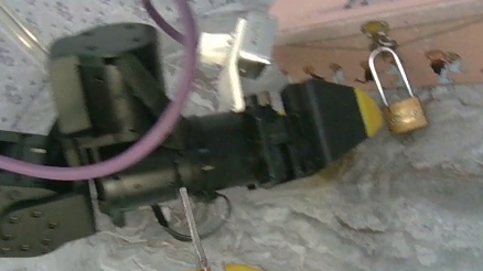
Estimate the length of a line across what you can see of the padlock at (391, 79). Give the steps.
Actual span ≈ 7.7 cm
Edge pixels: (380, 48), (410, 132)
Apparent span = √((410 - 380)² + (132 - 48)²) = 89 px
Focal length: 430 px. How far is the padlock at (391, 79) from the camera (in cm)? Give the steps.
Distance from the camera = focal length · actual span / apparent span = 430 · 7.7 / 89 = 37.2 cm
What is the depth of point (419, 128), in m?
0.353
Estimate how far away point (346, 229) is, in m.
0.328
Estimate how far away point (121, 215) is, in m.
0.295
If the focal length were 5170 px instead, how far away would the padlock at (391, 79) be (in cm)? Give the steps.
Distance from the camera = focal length · actual span / apparent span = 5170 · 7.7 / 89 = 447.3 cm
